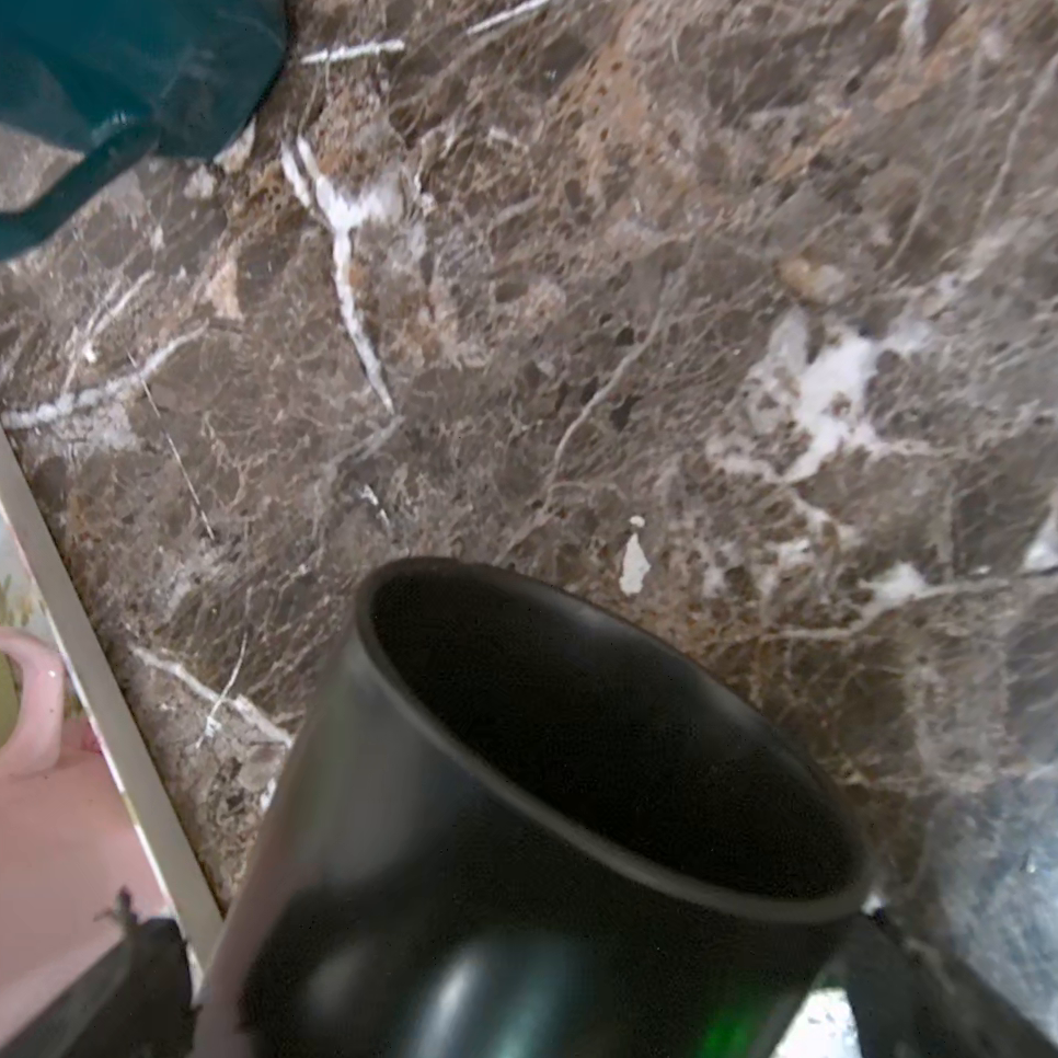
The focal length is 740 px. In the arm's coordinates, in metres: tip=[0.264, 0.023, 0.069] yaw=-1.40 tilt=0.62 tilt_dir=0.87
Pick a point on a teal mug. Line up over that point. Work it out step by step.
Teal mug: at (78, 7)
Going straight down, the gripper lands at: (527, 953)
Offset right in the picture ≈ -0.096 m
Offset up in the picture ≈ 0.142 m
Picture right, in the arm's axes = (cos(yaw), sin(yaw)) = (cos(-1.40), sin(-1.40)) = (0.170, -0.985)
Picture up, in the arm's axes = (-sin(yaw), cos(yaw)) = (0.985, 0.170)
Move = offset right × picture right + offset up × picture up = -0.096 × (0.170, -0.985) + 0.142 × (0.985, 0.170) = (0.124, 0.119) m
Target = tip + move = (0.264, 0.023) + (0.124, 0.119) = (0.388, 0.142) m
Distance to move = √(0.124² + 0.119²) = 0.172 m
Lined up before the move (within 0.02 m)? 0.172 ≥ 0.02, so no
